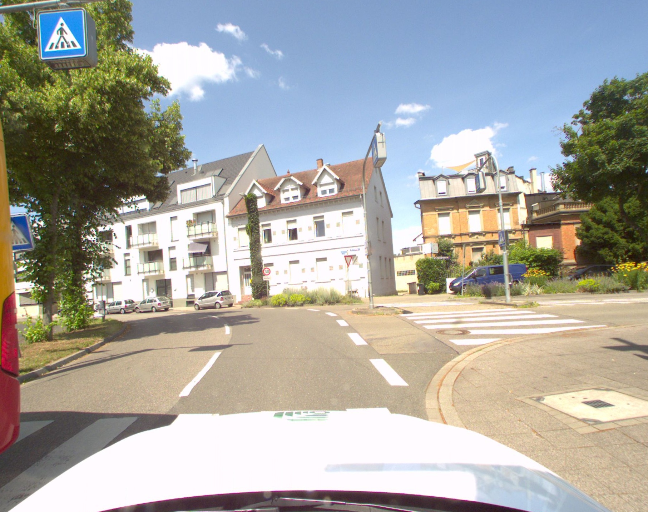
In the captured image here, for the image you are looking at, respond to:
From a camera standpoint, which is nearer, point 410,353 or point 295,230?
point 410,353

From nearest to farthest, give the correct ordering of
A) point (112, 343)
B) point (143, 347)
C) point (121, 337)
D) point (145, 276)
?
point (143, 347) → point (112, 343) → point (121, 337) → point (145, 276)

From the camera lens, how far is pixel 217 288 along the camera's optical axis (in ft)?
110

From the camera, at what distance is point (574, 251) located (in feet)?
103

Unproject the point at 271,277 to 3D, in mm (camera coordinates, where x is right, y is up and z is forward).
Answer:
(-4028, -1575, 25580)

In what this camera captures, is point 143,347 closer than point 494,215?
Yes

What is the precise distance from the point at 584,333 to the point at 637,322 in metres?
1.71

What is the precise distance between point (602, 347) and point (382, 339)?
3.84m

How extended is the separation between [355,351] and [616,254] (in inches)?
1179

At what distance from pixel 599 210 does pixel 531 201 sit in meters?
7.68

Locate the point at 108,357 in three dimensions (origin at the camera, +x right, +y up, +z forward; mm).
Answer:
(-4904, -2269, 7363)

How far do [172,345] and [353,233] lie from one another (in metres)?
22.2

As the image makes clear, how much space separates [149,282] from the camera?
1433 inches

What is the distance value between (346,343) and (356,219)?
72.5ft

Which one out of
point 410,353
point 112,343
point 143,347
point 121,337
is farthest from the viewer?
point 121,337

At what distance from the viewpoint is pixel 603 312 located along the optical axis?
10.6 metres

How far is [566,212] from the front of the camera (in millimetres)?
31322

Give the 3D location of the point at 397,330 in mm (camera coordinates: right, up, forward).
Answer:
(1889, -1939, 9174)

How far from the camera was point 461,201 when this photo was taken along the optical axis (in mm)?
31471

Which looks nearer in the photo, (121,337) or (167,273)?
(121,337)

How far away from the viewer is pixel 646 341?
20.3 ft

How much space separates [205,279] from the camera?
3410 centimetres

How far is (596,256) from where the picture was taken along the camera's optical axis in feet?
97.7
